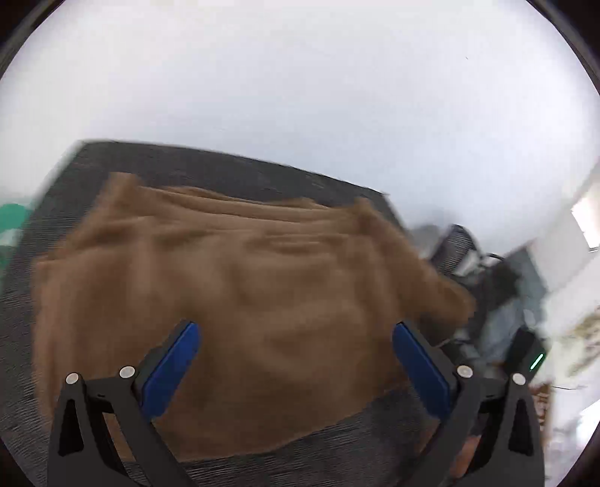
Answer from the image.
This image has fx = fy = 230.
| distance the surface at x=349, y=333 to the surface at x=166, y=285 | 17.1 centimeters. |
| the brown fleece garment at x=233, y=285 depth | 18.4 centimeters. |
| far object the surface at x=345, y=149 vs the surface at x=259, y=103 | The surface at x=345, y=149. |
